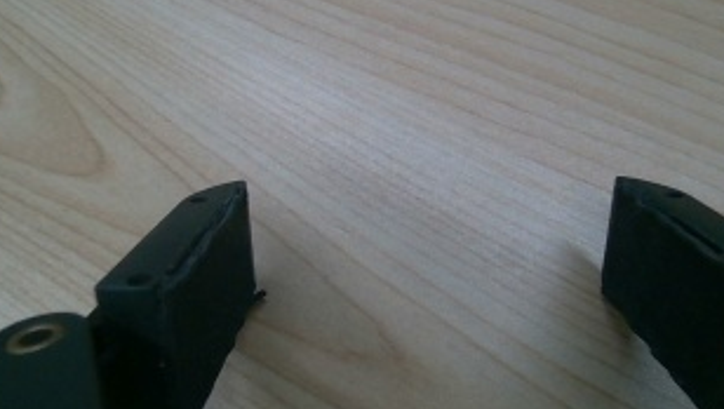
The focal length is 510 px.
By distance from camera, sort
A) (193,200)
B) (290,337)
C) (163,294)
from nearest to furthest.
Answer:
(163,294) → (193,200) → (290,337)

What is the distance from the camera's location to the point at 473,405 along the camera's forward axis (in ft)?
0.319

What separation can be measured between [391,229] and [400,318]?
2.0cm

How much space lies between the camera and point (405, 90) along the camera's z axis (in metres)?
0.130

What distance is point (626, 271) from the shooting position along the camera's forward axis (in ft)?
0.268

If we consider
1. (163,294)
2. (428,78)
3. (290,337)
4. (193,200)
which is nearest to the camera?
(163,294)

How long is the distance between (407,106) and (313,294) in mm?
52

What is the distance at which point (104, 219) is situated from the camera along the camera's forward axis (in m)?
0.117

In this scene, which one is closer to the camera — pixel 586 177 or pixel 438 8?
pixel 586 177

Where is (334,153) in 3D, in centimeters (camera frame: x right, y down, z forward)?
(-0.6, -1.2, 12.2)

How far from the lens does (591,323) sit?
0.103 m

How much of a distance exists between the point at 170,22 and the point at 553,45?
0.106 m

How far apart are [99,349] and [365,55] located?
0.319ft

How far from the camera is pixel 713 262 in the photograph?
0.207ft

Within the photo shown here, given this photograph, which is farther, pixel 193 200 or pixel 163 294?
pixel 193 200

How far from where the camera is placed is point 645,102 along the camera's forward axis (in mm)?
125

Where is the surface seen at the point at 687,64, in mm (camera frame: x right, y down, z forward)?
(87, -37, 130)

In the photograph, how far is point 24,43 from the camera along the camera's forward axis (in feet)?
0.463

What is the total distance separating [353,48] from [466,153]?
0.143ft

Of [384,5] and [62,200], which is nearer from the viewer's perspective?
[62,200]

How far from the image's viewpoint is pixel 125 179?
0.121 meters

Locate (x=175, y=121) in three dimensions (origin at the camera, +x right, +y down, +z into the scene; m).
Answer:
(-0.046, -0.021, 0.128)

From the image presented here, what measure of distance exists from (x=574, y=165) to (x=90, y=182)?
0.113 metres
